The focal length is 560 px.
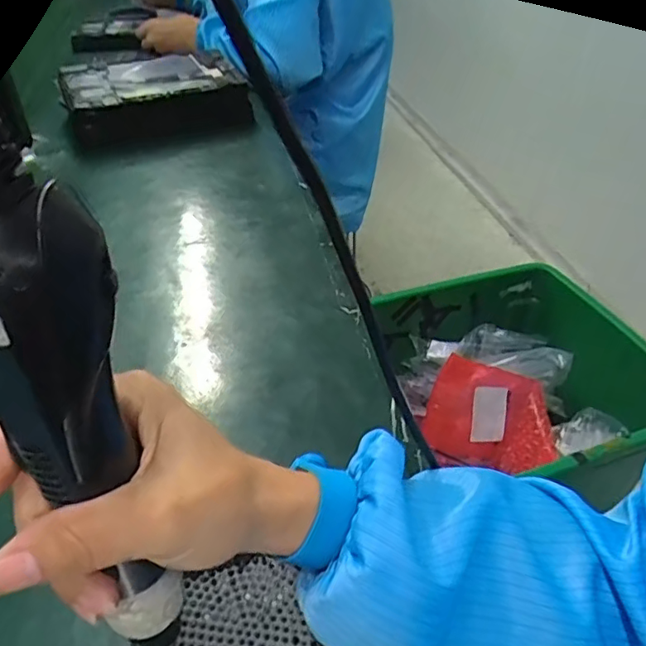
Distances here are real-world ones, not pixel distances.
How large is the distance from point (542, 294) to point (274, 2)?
0.60 meters

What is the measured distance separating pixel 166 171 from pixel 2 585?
0.58 metres

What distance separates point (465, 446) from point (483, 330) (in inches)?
6.57

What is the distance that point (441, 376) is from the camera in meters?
0.66

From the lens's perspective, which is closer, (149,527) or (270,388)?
(149,527)

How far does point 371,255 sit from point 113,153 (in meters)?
0.94

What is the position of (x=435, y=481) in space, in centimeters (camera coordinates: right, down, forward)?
(6.1, 8.7, 30.8)

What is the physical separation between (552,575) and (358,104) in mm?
904

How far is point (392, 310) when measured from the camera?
718 mm

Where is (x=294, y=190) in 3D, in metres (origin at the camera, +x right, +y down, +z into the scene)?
(-0.033, -0.154, 0.651)

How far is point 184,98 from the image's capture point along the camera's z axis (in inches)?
29.93

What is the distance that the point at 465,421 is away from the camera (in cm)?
68.5

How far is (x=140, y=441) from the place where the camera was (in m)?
0.21

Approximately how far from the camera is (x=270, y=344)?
461 millimetres

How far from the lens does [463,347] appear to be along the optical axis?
2.484 ft

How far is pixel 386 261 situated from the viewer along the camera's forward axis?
5.206ft

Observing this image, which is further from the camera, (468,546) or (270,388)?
(270,388)

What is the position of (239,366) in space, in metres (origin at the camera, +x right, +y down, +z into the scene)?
(-0.066, 0.034, 0.444)

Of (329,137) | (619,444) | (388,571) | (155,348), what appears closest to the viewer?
(388,571)

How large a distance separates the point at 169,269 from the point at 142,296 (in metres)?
0.04

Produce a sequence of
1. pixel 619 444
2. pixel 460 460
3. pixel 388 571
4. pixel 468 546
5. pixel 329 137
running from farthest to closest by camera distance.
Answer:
pixel 329 137, pixel 460 460, pixel 619 444, pixel 468 546, pixel 388 571

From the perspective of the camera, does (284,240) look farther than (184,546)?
Yes

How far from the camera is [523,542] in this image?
27.1cm
